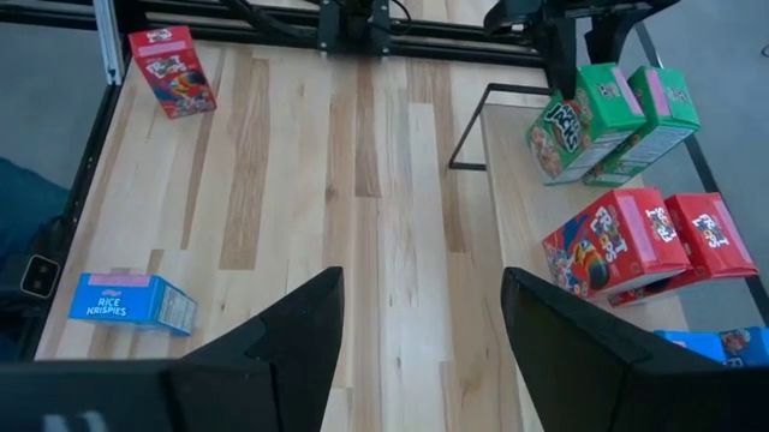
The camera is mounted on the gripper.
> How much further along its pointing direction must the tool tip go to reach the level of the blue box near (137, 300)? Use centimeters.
21.9 cm.
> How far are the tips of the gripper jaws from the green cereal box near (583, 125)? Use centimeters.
34.3 cm.
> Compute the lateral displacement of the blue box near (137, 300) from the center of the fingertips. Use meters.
Left 0.249 m.
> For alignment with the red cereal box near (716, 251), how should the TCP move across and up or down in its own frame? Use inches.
Right 9.6 in and down 2.8 in.
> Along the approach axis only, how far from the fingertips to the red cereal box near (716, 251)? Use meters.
0.175 m.
